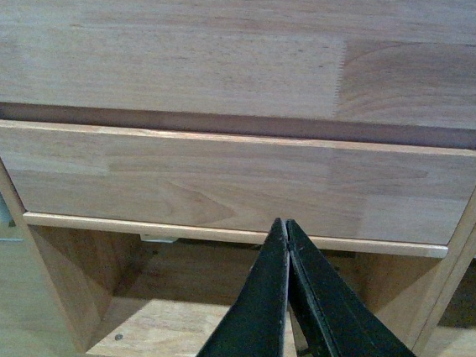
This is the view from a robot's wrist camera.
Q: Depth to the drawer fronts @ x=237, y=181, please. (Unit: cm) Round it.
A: About 39 centimetres.
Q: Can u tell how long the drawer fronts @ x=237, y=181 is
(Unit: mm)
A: About 545 millimetres.
